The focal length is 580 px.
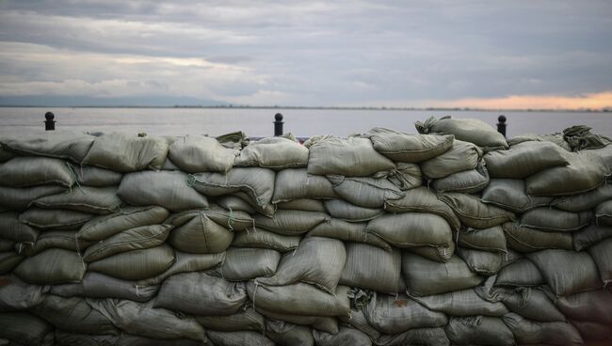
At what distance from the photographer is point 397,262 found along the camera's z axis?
3.15m

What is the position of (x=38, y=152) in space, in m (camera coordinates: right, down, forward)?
(-1.41, -0.11, 3.06)

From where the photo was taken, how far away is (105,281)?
119 inches

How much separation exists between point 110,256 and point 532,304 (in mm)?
2238

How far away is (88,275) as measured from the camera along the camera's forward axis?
3029 mm

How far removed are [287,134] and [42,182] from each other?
1386 millimetres

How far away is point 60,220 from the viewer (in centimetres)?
301

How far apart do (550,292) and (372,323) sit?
0.97m

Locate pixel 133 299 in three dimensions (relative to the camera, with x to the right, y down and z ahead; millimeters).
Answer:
(-900, 660, 3031)

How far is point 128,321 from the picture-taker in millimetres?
2979

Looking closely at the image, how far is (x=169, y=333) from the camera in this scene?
2994 mm

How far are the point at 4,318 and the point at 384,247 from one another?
6.62ft

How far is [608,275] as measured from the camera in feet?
10.1

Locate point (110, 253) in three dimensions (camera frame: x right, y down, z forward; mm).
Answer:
(-1010, 416, 3008)

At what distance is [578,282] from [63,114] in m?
65.5

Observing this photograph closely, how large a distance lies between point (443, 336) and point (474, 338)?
0.16m

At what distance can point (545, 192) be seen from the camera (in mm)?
3092

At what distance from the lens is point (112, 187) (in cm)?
310
